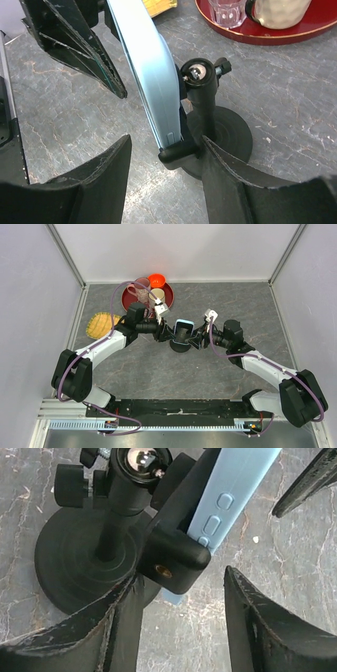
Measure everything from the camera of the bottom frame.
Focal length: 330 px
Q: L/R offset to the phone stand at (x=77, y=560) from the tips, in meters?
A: Left: 0.089m
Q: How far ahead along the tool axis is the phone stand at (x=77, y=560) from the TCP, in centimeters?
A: 7.7cm
